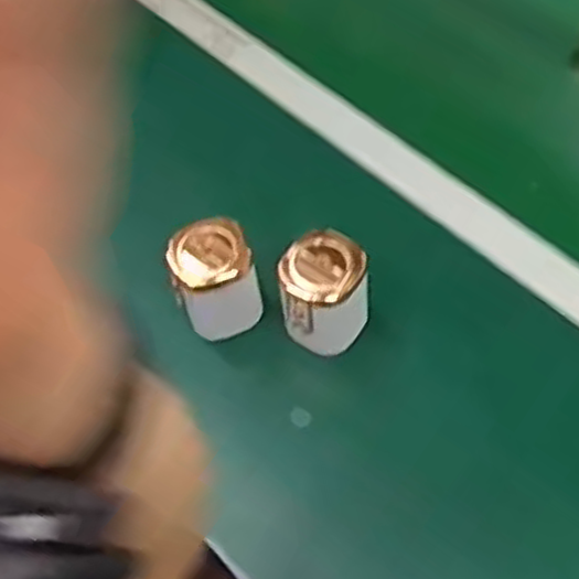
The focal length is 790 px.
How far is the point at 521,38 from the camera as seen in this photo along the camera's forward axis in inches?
32.76

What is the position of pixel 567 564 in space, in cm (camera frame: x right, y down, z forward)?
(18.4, 18.2, 51.8)

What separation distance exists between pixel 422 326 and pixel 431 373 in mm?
36

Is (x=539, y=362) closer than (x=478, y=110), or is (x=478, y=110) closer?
(x=539, y=362)

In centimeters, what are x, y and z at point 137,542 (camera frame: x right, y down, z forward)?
(-6.4, 10.7, 33.9)

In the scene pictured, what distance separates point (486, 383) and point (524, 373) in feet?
0.093

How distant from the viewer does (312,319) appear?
1.818ft

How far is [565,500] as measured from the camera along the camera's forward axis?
0.537 meters

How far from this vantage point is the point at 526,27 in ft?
2.716

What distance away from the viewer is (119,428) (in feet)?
0.744

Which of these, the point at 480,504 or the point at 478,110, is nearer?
the point at 480,504

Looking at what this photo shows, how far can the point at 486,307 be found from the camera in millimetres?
594

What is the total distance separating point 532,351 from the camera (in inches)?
22.73

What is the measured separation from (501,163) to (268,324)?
39.4 cm

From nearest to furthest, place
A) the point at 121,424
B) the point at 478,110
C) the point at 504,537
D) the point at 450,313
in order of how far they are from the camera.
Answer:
the point at 121,424
the point at 504,537
the point at 450,313
the point at 478,110

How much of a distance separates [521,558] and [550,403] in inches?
4.33

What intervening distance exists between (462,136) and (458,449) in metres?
0.408

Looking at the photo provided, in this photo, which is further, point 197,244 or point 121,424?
point 197,244

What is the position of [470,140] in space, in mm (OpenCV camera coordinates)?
(198, -163, 863)

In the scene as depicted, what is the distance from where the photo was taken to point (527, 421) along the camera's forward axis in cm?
56.5

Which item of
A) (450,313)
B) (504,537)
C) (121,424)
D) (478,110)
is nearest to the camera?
(121,424)

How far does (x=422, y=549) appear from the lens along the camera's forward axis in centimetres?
56.1

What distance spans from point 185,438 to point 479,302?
0.329 meters
